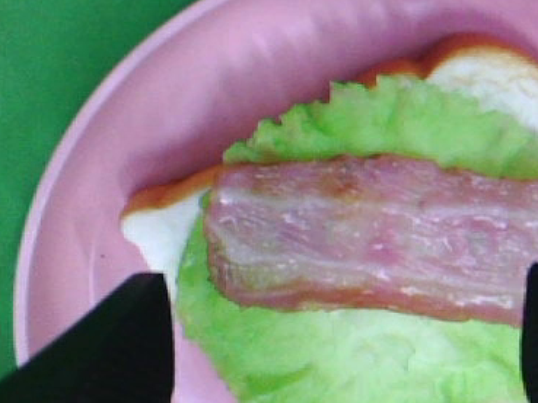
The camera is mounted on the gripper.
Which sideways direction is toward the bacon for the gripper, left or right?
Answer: right
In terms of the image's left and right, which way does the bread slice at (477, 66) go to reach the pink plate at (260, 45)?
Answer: left
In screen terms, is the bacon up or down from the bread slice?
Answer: down
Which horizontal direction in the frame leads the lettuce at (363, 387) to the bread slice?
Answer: right
